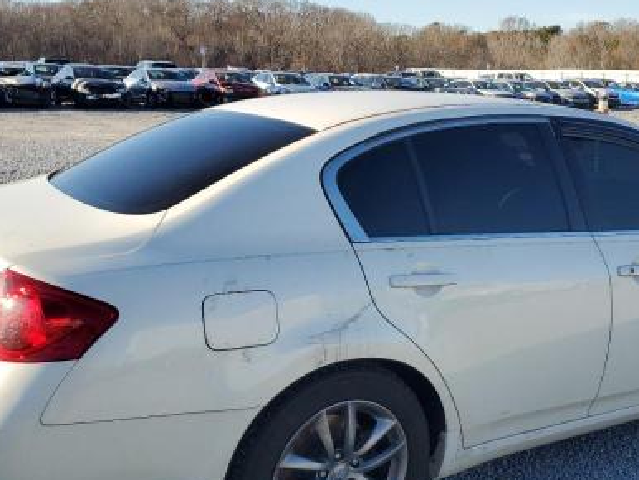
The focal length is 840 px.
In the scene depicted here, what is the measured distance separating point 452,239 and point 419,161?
0.32 metres

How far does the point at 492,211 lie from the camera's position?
3.20 metres

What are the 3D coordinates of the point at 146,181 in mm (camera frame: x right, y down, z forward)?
(-614, -207, 3099)

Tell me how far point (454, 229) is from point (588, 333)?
0.71m

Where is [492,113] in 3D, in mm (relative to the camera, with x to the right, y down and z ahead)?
(695, -508, 3377)

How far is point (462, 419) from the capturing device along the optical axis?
304cm

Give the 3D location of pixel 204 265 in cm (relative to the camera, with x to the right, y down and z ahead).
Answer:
(-35, 8, 259)

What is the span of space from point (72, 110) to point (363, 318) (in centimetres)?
3263

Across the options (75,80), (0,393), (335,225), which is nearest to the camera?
(0,393)

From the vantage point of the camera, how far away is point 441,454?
3069 mm

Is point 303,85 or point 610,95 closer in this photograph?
point 303,85

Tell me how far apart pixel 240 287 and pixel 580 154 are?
5.57ft

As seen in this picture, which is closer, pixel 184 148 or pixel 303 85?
pixel 184 148

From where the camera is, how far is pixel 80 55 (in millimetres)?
80676

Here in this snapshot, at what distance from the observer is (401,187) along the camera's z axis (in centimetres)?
305

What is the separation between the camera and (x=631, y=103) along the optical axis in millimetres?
43879

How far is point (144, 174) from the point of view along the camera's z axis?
317cm

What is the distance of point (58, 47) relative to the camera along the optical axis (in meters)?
79.3

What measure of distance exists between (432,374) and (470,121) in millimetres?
1041

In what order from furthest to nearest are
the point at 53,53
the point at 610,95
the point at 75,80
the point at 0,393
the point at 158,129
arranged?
the point at 53,53 → the point at 610,95 → the point at 75,80 → the point at 158,129 → the point at 0,393

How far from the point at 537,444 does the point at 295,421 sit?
1.17 meters

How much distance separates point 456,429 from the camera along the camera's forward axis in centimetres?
304

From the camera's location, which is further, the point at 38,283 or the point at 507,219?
the point at 507,219
